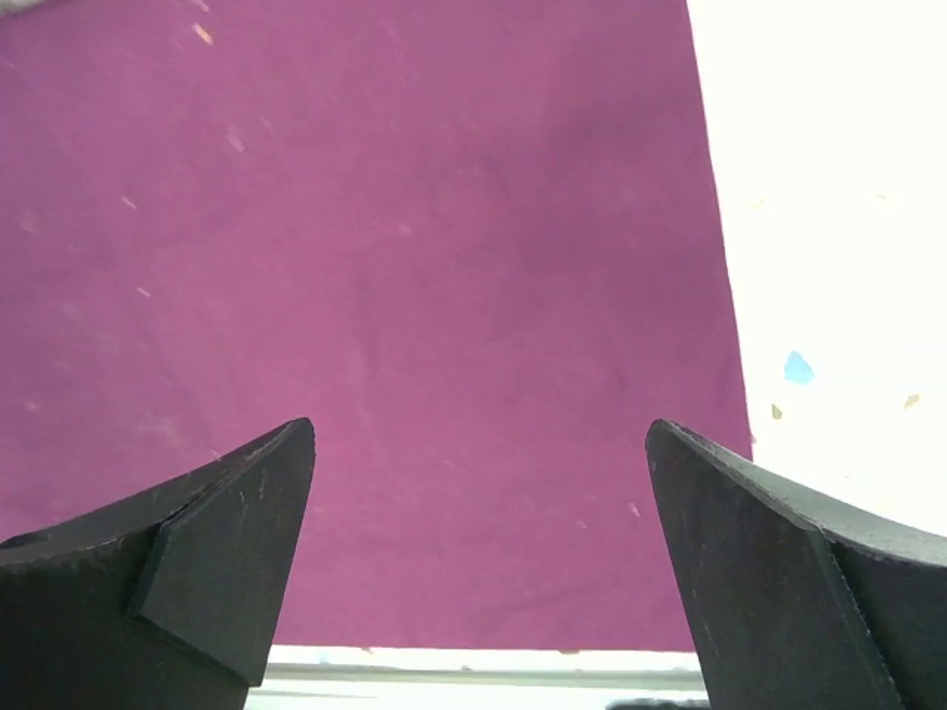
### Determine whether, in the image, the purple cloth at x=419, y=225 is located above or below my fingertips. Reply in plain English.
The purple cloth at x=419, y=225 appears above the fingertips in the image.

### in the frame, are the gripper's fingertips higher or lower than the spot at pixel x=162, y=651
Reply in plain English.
The gripper's fingertips are higher in the frame.

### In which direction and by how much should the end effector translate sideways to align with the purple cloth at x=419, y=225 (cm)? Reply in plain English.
Just about 3.0 centimetres to the left.

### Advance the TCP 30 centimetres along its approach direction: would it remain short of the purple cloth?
nope

